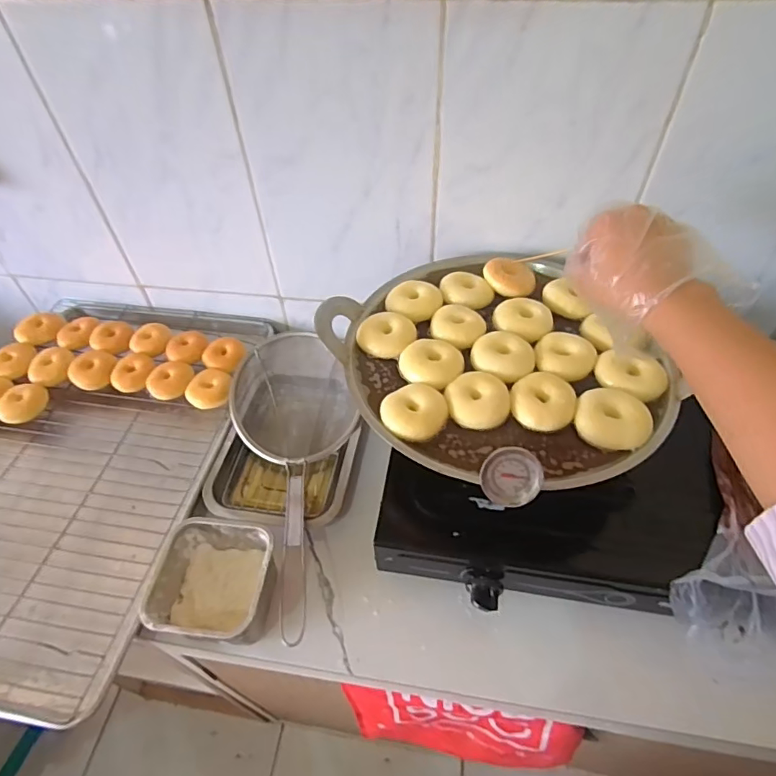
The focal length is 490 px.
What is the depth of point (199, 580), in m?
0.511
